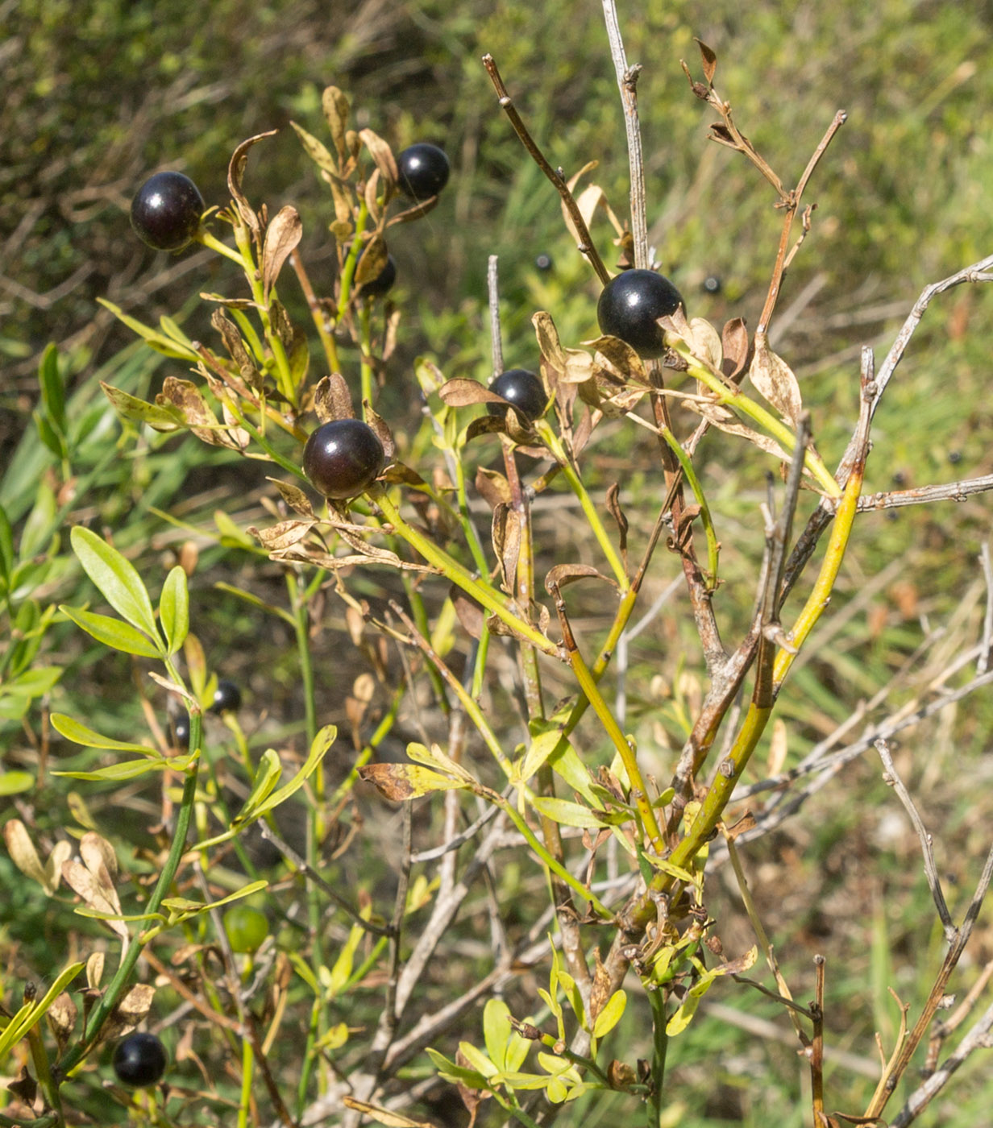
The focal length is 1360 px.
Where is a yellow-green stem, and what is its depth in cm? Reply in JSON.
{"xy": [462, 578], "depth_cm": 13.6}
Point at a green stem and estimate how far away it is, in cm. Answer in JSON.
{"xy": [151, 910], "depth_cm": 13.7}
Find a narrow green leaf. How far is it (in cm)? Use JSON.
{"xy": [114, 578], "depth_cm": 14.3}
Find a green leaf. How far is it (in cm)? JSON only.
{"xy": [133, 769], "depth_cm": 13.1}
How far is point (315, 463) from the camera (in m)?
0.130
